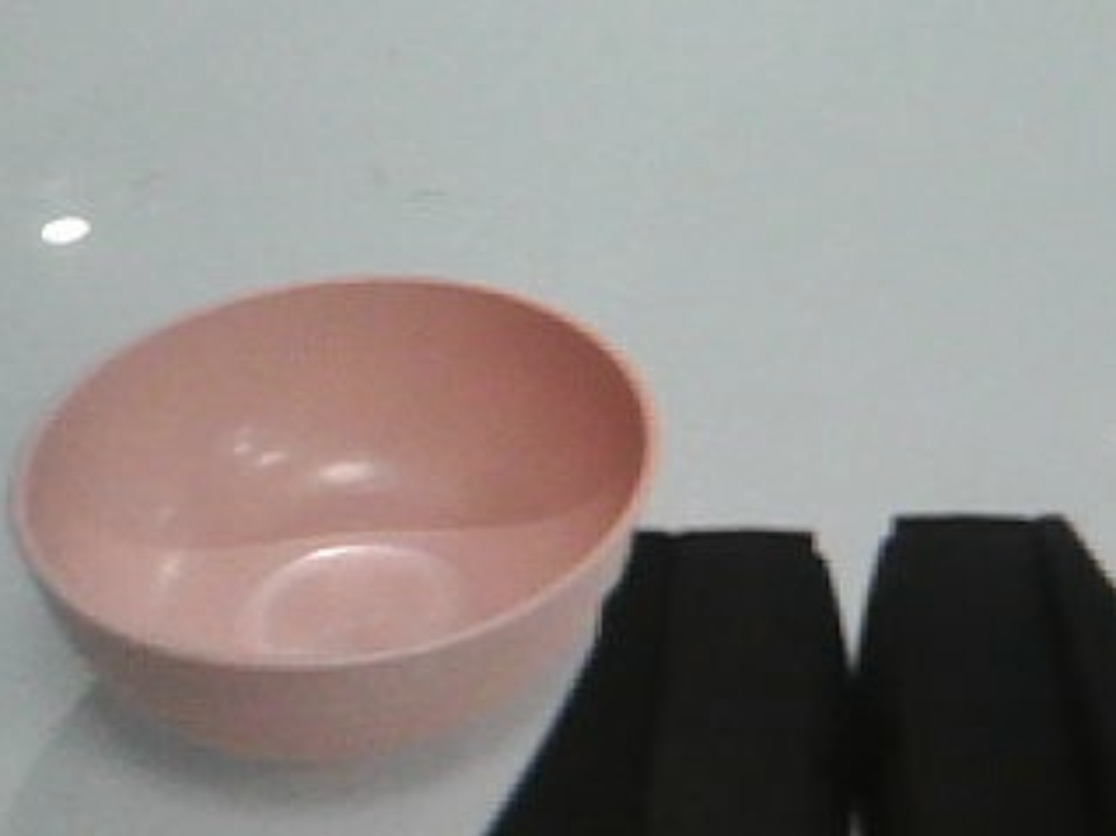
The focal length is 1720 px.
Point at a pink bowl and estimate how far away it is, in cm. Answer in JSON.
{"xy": [327, 512], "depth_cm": 42.7}
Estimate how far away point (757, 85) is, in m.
0.68
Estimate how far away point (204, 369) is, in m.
0.41
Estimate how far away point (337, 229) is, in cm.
56.6
